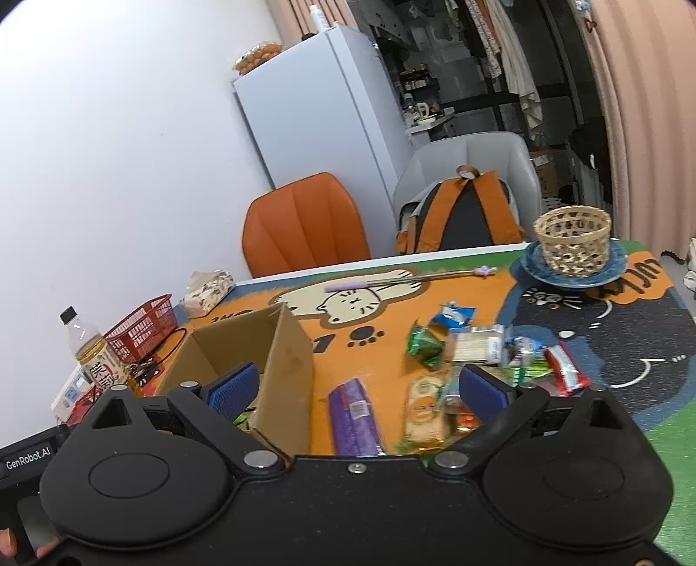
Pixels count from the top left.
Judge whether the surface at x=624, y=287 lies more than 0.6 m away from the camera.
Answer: No
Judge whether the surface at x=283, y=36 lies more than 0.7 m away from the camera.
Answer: Yes
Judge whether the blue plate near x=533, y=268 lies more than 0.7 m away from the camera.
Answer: No
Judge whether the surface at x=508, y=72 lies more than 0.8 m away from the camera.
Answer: Yes
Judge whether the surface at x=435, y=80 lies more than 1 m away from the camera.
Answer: Yes
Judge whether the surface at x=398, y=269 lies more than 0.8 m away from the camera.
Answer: No
